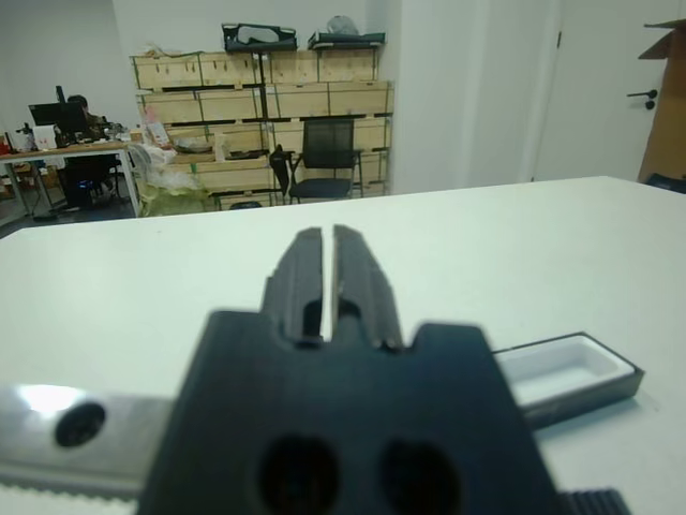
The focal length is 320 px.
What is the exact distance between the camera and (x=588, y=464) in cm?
17.0

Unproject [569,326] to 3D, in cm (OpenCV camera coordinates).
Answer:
(21.8, 6.0, 28.0)

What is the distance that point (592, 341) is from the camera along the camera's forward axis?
0.748ft

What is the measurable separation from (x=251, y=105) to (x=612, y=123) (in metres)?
2.403

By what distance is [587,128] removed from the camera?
1.937 metres

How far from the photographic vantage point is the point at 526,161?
245.5 cm

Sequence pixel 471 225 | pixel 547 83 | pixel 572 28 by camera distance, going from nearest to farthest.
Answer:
pixel 471 225 → pixel 572 28 → pixel 547 83

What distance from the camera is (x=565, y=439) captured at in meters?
0.185

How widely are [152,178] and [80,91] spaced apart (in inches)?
77.96

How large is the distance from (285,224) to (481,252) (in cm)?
32.4

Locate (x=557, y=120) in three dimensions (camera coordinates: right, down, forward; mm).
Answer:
(1606, -951, 2153)

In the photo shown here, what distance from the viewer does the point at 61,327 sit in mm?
314

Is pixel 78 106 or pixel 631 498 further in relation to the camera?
pixel 78 106

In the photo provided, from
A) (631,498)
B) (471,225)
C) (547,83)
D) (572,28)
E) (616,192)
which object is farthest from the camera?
(547,83)

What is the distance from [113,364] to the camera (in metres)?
0.263

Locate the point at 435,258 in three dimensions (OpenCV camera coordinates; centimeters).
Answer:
(14.8, -0.1, 41.9)

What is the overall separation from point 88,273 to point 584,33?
276.3 centimetres

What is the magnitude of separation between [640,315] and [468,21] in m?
2.580

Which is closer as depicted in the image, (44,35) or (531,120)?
(531,120)

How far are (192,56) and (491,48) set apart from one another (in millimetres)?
2183

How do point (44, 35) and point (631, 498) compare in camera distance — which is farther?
point (44, 35)

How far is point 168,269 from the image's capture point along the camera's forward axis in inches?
16.84

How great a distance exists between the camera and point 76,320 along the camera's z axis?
0.326 meters
